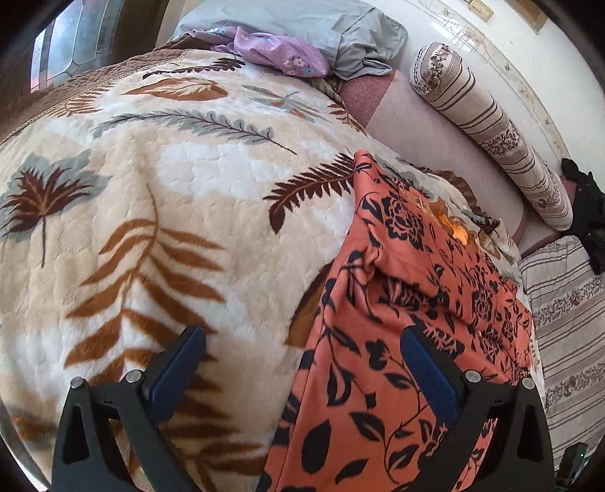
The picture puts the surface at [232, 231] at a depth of 16 centimetres.
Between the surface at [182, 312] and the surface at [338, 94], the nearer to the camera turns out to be the surface at [182, 312].
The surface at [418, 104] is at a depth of 43 centimetres.
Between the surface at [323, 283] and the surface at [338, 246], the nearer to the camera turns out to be the surface at [323, 283].
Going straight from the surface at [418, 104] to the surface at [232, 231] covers 57 centimetres.
